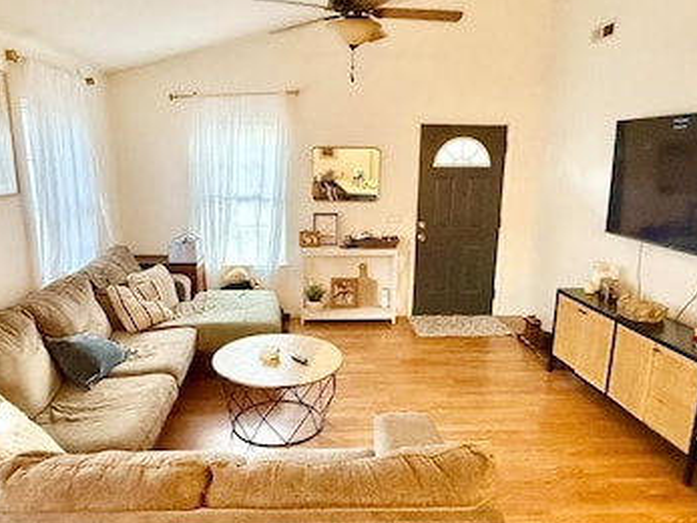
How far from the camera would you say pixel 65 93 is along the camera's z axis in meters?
3.74

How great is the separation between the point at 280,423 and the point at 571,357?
2141mm

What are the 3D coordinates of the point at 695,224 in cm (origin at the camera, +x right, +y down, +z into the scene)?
(193, -20, 288)

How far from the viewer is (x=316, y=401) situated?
3.42 meters

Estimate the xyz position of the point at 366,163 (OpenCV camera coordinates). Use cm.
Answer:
(17, -96, 505)

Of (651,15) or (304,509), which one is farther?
(651,15)

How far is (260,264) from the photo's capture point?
5111mm

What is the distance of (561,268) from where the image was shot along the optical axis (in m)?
4.57

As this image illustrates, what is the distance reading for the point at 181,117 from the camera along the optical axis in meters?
4.92

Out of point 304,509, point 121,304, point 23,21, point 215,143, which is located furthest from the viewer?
point 215,143

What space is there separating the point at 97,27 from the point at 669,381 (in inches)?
162

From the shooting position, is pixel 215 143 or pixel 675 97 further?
pixel 215 143

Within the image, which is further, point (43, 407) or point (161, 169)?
point (161, 169)

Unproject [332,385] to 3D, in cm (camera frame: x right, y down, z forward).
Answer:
(-13, 91, 366)

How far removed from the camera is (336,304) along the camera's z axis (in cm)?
520

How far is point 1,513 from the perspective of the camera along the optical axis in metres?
1.15

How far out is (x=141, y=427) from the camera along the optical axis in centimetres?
230

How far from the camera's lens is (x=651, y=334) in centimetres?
290

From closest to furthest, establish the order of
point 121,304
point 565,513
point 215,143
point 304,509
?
point 304,509
point 565,513
point 121,304
point 215,143

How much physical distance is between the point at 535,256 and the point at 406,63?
229 cm

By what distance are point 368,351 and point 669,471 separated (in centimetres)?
231

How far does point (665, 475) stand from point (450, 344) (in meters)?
2.05

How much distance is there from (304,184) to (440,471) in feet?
13.4
